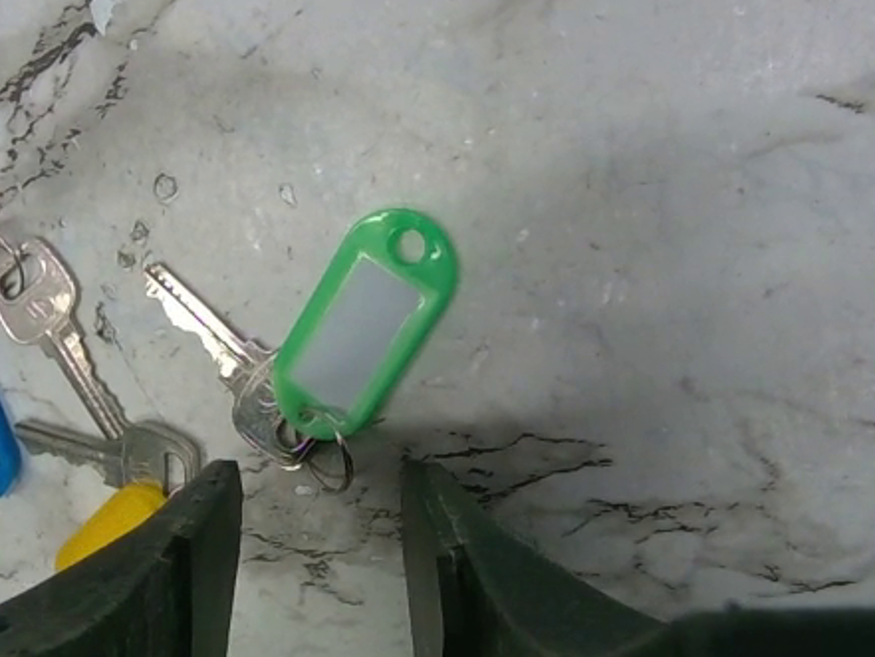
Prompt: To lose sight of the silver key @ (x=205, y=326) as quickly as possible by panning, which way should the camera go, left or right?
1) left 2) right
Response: 2) right

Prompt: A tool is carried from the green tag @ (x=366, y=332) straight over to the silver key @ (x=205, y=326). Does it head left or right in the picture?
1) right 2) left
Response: 2) left

